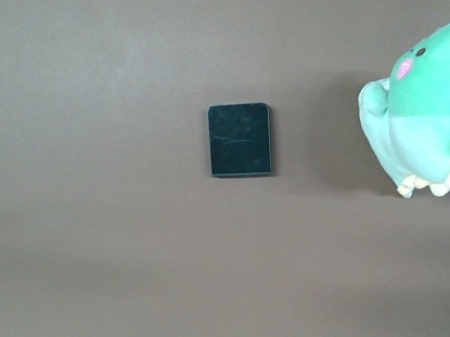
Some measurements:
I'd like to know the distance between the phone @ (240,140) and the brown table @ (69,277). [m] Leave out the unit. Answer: 0.297
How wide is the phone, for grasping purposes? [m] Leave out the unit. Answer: 0.072
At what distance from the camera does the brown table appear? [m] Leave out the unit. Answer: 0.562
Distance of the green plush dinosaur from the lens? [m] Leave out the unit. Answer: 0.312
